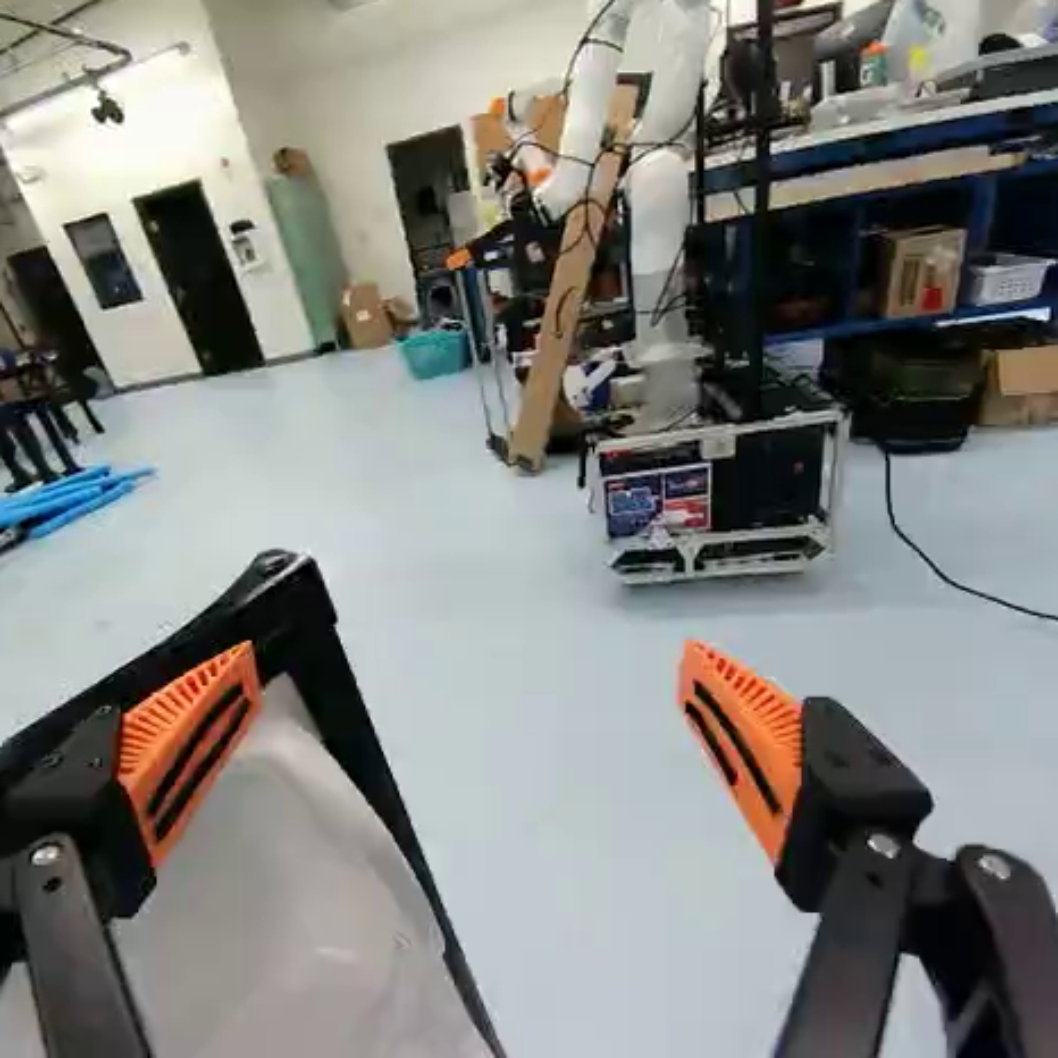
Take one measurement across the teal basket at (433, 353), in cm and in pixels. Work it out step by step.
Actual size ≈ 48.2 cm
Opposite edges: (406, 356), (467, 351)
Size in pixels = √((467 - 406)² + (356 - 351)²) = 61 px
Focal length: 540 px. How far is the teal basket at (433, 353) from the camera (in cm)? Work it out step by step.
Distance = focal length · actual size / size in pixels = 540 · 48.2 / 61 = 426.7 cm
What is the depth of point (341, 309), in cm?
659.4
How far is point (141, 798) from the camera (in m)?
0.120
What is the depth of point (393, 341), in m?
6.213
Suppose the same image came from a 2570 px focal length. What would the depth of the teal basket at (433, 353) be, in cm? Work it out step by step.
Distance = focal length · actual size / size in pixels = 2570 · 48.2 / 61 = 2030.7 cm
